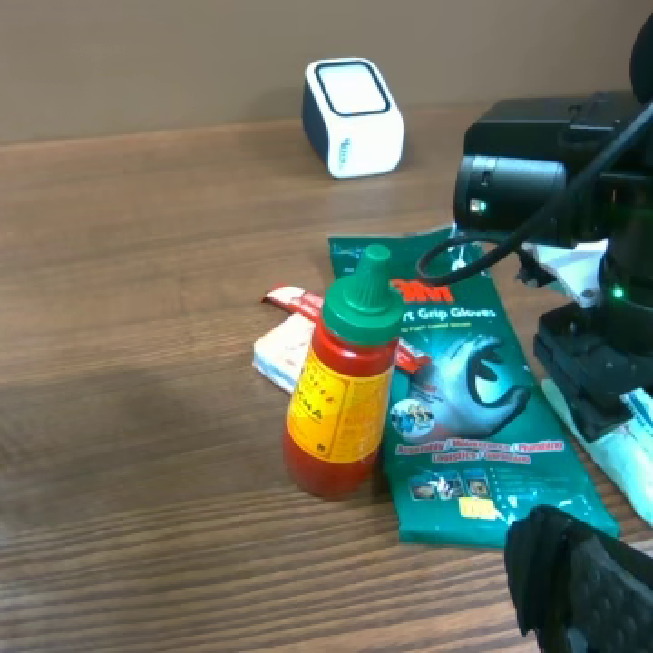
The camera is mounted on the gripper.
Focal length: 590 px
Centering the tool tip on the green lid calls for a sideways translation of 5.9 cm to the right.
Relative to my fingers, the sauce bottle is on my right.
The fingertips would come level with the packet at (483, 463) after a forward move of 23.7 cm.
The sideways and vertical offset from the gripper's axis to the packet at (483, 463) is 15.8 cm to the right and 17.7 cm down.
